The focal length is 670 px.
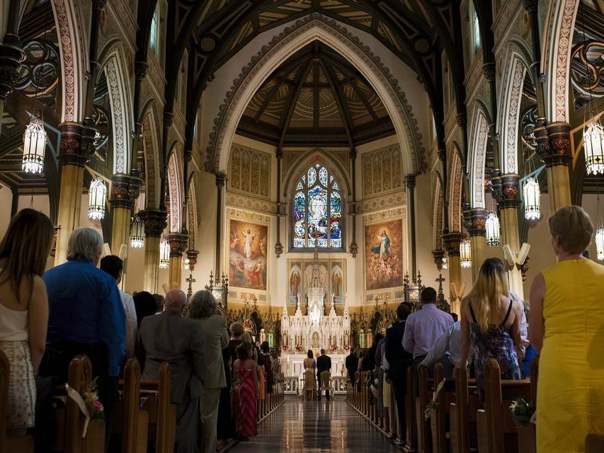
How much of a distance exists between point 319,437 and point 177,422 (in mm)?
3806

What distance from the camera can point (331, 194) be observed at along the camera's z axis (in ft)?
103

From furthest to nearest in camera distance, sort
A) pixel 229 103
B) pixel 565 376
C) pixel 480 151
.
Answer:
pixel 229 103
pixel 480 151
pixel 565 376

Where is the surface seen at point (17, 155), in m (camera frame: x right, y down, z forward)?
(-9.08, -2.27, 21.57)

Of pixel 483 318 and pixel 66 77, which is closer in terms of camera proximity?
pixel 483 318

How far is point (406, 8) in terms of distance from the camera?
74.3 ft

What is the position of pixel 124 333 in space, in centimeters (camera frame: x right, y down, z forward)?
(-117, 71, 447)

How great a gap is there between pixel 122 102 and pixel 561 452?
14398 millimetres

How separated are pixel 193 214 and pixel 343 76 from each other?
9.40 m

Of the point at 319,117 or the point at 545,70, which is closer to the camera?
the point at 545,70

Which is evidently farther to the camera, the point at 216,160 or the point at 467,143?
the point at 216,160

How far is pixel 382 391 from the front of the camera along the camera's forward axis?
1053 cm

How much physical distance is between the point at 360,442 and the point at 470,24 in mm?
13919

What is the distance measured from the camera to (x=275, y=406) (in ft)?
55.2

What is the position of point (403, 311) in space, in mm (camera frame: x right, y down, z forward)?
(1283, 1071, 8471)

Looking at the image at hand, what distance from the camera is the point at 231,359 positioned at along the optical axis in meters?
10.3

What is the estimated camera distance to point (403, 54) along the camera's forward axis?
24.5m

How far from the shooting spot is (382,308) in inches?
1106

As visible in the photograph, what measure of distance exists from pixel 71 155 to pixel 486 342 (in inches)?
377

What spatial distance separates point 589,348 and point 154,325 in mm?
3858

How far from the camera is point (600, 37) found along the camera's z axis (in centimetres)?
1520

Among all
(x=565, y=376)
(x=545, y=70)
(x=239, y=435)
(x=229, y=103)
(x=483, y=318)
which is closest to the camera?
(x=565, y=376)

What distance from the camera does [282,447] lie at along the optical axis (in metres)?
8.21
